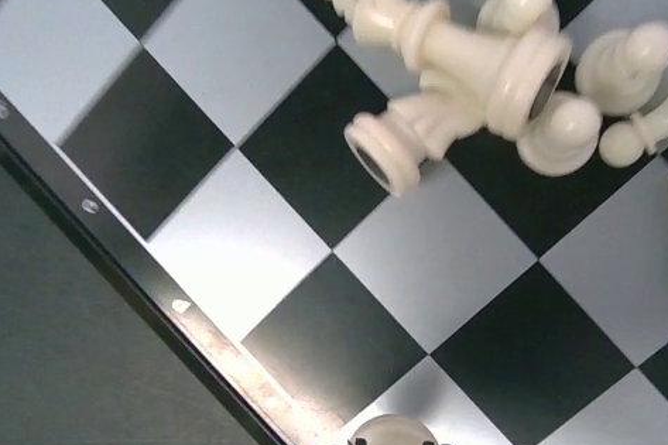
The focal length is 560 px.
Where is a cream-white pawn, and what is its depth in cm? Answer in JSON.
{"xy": [623, 64], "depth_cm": 9.5}
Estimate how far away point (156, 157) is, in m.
0.126
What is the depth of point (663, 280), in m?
0.114
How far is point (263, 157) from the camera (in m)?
0.122
